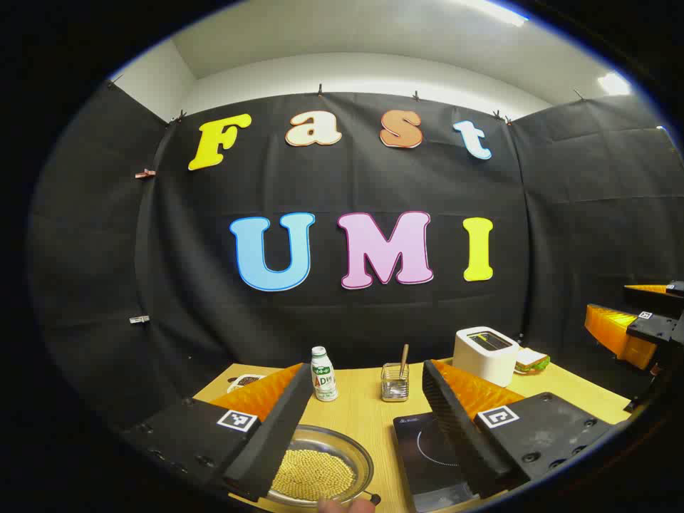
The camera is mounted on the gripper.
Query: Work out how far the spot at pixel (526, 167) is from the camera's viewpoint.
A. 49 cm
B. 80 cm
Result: B
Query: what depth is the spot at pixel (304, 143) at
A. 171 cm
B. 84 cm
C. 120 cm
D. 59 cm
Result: B
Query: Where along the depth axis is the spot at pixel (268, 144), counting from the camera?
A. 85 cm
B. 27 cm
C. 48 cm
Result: A
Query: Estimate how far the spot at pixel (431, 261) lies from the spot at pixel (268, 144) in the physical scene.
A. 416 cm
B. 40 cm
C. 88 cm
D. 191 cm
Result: C
